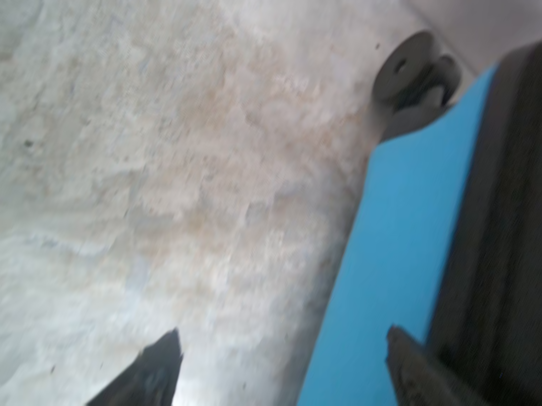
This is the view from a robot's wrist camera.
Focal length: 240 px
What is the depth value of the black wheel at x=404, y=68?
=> 19 cm
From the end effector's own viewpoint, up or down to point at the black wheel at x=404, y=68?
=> Up
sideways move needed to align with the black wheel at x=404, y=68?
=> Right: 10 cm
